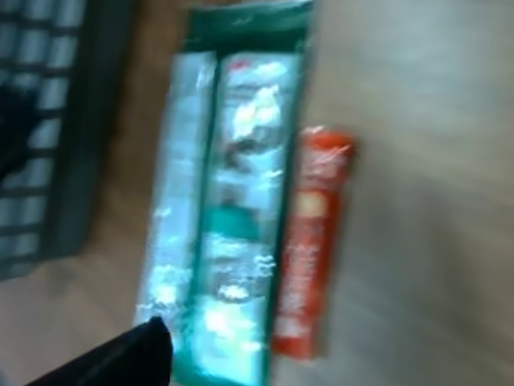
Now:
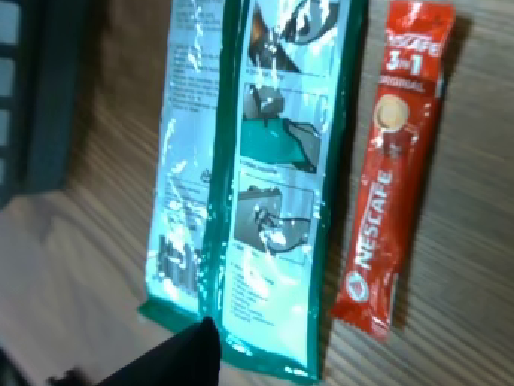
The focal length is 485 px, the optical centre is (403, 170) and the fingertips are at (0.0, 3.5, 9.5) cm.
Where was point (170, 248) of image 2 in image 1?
[159, 302]
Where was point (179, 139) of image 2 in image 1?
[169, 219]
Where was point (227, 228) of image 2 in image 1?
[203, 286]
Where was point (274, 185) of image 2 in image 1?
[236, 254]
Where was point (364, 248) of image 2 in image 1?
[299, 298]
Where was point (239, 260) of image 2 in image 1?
[210, 310]
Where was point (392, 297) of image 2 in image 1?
[318, 334]
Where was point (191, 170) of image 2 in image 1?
[177, 243]
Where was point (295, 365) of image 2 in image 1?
out of view
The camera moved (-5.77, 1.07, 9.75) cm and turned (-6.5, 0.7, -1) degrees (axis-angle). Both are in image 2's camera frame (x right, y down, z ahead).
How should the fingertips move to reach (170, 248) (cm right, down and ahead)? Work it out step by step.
Match in image 1: (159, 302)
Lens distortion: small, but the point shifts too little to triangulate reliably
Estimated depth: about 29.1 cm
Right of the camera = (x - centre x) * depth / focal length = (170 - 403) * 29.1 / 485 = -14.0 cm
Down from the camera = (y - centre y) * depth / focal length = (248 - 170) * 29.1 / 485 = 4.7 cm
Offset = (right, down, depth) - fingertips = (-14.0, 4.7, 29.1) - (0.0, 3.5, 9.5) = (-14.0, 1.2, 19.6) cm
Between the fingers? no
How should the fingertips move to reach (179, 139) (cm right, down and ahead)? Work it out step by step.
Match in image 1: (169, 219)
Lens distortion: small
With the camera's turn undone = (169, 219) rotated by (6.5, -0.7, 1) degrees = (162, 160)
Disparity in y = 160 - 139 = 21 px
Pixels from centre = 160 - 170 = -10 px
Depth = (focal length * move down - pixels from centre * move ahead) / disparity = (485 * 1.07 - (-10) * 9.75) / 21 = (518.95 - (-97.5)) / 21 = 616.45 / 21 = 29.4 cm
Right of the camera = (x - centre x) * depth / focal length = (179 - 403) * 29.4 / 485 = -13.6 cm
Down from the camera = (y - centre y) * depth / focal length = (139 - 170) * 29.4 / 485 = -1.9 cm
Offset = (right, down, depth) - fingertips = (-13.6, -1.9, 29.4) - (0.0, 3.5, 9.5) = (-13.6, -5.4, 19.9) cm
Between the fingers? no
